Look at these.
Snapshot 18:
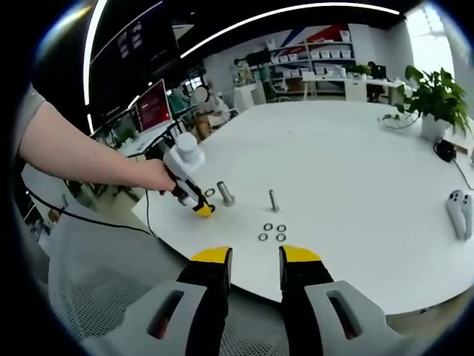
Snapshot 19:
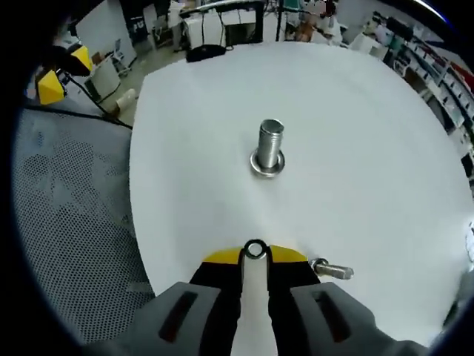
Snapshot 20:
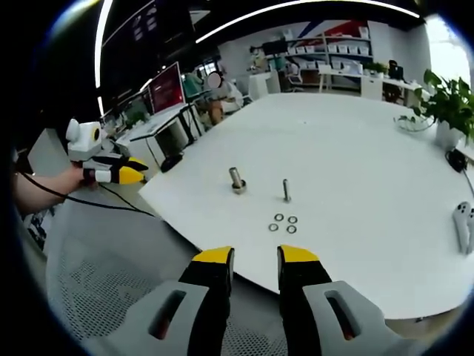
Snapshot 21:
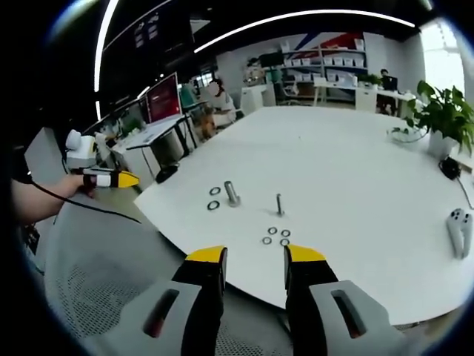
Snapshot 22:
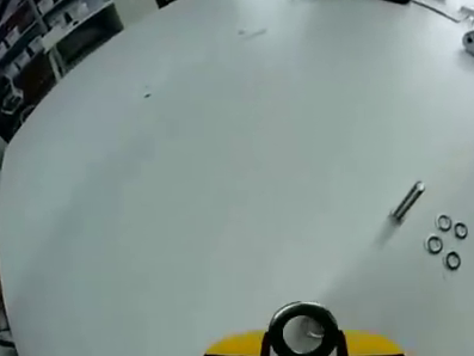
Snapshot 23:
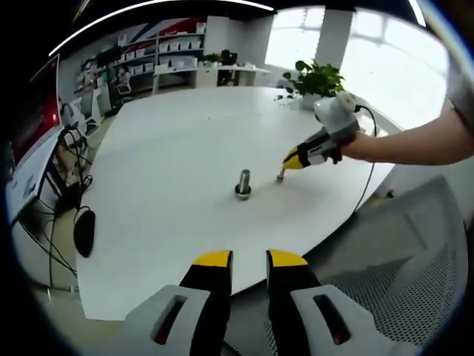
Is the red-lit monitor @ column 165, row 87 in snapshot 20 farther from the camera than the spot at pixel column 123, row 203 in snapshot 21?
no
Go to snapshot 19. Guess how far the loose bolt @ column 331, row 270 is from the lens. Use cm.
9.6
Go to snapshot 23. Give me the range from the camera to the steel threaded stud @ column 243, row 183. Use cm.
31.0
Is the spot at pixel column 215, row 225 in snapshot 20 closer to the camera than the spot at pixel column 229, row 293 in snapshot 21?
no
